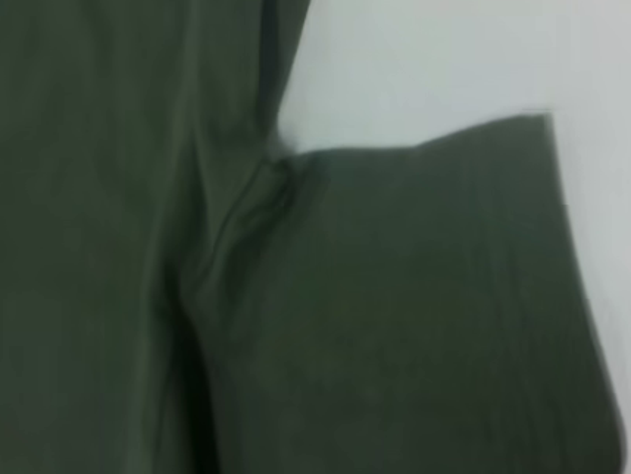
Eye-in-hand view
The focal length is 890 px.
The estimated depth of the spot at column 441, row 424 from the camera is 23.7 cm.
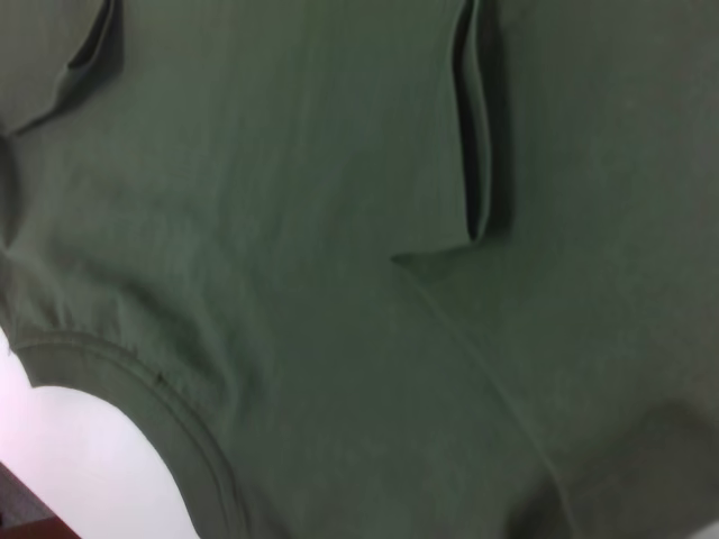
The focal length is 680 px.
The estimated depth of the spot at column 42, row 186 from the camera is 36.8 cm.
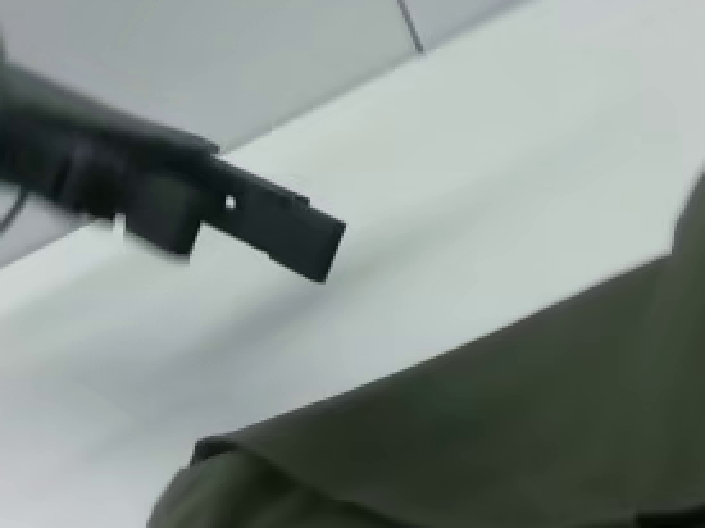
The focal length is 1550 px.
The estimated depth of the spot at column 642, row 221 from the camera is 60.9 cm.
